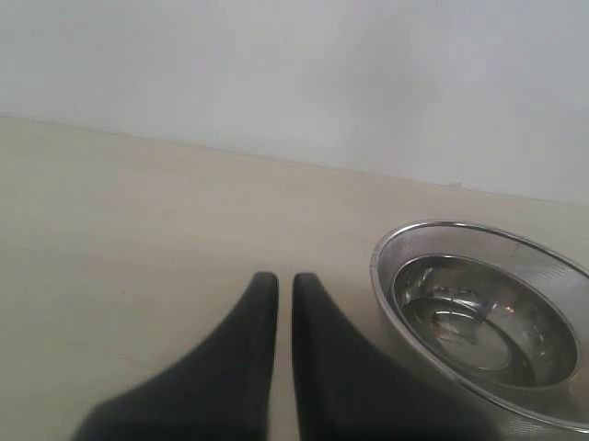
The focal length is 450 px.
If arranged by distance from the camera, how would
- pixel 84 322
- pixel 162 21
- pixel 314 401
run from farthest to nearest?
pixel 162 21 > pixel 84 322 > pixel 314 401

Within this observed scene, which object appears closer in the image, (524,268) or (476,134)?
(524,268)

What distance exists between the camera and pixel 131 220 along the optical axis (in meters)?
0.480

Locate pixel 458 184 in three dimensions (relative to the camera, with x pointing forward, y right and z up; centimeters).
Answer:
(72.6, 26.5, 2.5)

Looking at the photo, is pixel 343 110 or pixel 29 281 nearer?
pixel 29 281

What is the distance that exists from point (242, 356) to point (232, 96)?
600mm

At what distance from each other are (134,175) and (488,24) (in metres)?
0.490

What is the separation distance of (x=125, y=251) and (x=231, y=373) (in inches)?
15.61

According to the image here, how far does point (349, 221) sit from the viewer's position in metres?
0.566

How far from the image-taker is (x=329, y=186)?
65.0cm

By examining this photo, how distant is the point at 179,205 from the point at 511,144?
49.4cm

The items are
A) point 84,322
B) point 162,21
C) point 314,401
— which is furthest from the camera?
point 162,21

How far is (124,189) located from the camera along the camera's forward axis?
1.755 ft

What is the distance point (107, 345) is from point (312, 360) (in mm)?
305

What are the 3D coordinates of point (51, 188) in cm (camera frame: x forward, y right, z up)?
(50.8, -26.7, 1.2)

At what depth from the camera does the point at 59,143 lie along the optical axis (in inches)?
24.02

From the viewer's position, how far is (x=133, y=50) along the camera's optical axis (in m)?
0.608

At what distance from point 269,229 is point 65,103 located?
1.199 feet

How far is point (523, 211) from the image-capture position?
0.694 metres

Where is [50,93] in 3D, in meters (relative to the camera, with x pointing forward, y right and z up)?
(0.641, -0.339, 0.149)

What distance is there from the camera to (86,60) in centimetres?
61.5

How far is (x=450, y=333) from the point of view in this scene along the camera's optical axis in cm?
38.5

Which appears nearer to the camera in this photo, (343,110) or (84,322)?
(84,322)
